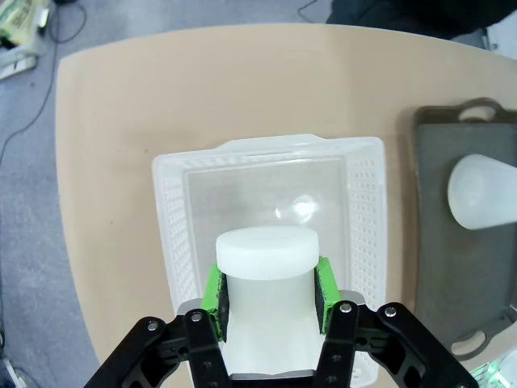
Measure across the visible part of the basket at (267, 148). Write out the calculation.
True size ≈ 21.3 cm
Opposite edges: (159, 223), (386, 221)
Size in pixels = sqrt((386 - 159)^2 + (223 - 221)^2) = 227 px
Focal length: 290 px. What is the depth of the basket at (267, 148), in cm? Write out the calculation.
Distance = focal length * true size / size in pixels = 290 * 21.3 / 227 = 27.2 cm
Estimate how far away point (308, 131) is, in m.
0.33
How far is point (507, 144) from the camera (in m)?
0.34
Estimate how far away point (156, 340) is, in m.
0.09
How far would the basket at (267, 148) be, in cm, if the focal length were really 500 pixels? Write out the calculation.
Distance = focal length * true size / size in pixels = 500 * 21.3 / 227 = 46.9 cm
